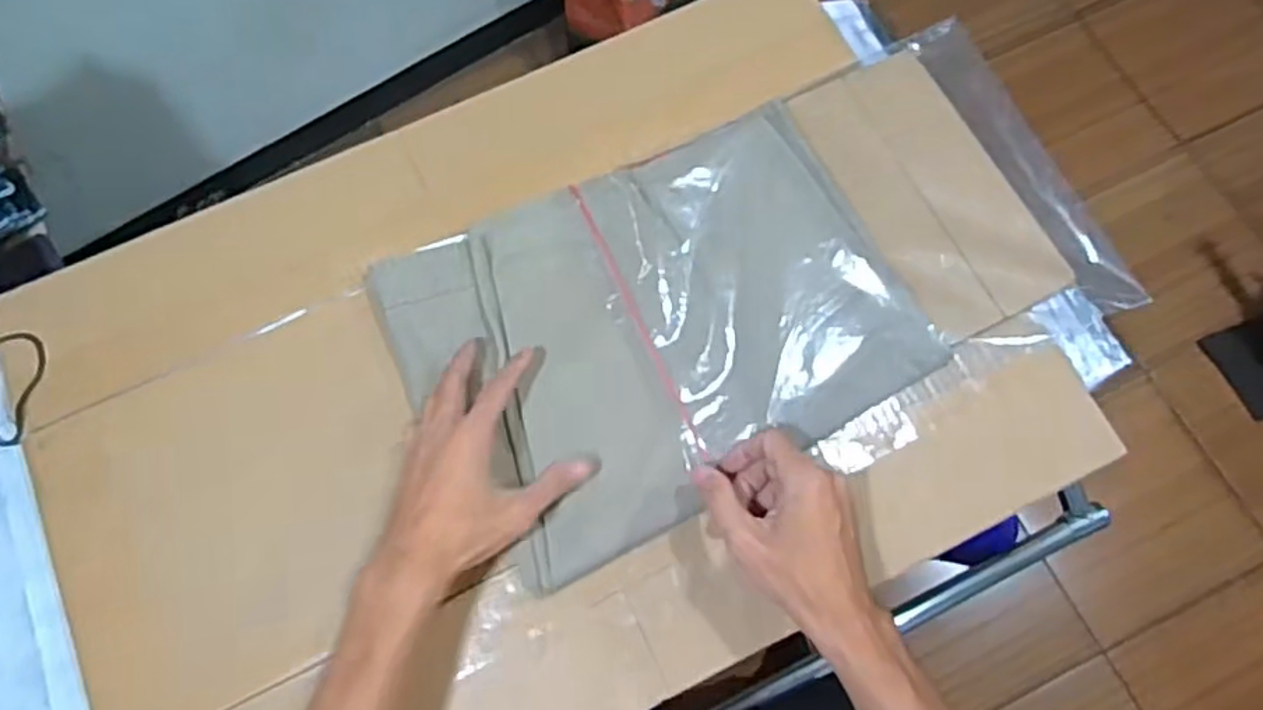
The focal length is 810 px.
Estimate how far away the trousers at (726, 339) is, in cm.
61.7
